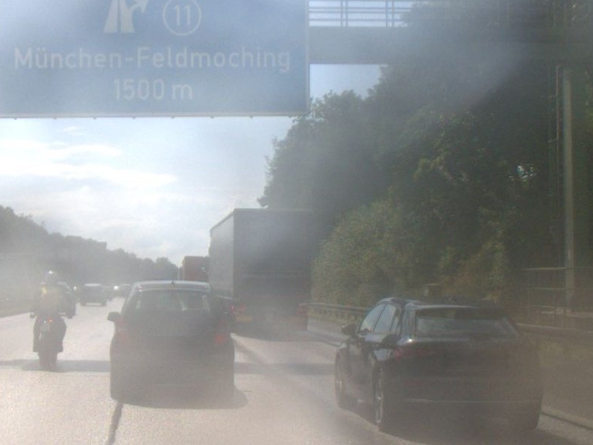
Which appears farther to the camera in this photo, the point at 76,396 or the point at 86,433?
the point at 76,396

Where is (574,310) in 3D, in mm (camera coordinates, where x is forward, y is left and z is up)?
(31618, -7114, -2155)

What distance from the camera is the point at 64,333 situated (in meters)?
22.3

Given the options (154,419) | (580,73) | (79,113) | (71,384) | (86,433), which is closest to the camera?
(86,433)

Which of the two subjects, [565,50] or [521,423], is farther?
[565,50]

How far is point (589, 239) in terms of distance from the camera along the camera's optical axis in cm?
3842

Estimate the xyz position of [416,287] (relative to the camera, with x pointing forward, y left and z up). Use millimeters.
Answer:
(58776, -5757, -2992)

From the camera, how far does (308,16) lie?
1226 inches

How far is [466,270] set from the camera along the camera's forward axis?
5313cm

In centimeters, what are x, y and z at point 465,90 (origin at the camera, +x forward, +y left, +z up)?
(4157, -565, 423)

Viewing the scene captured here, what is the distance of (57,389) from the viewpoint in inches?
687

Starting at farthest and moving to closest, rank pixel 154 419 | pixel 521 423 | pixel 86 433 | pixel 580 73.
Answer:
pixel 580 73 → pixel 154 419 → pixel 521 423 → pixel 86 433

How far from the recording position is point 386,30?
31.4 m

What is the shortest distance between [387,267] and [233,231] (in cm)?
2487

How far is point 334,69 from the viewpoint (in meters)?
31.1

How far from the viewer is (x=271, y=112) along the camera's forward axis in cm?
3097

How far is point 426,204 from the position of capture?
208 feet

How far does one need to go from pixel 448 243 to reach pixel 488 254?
28.0 ft

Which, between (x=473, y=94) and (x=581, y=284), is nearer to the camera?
(x=581, y=284)

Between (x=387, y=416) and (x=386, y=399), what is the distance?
295mm

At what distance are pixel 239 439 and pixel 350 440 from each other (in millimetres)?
1173

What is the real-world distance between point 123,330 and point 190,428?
317 cm

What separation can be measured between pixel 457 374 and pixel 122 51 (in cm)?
1973
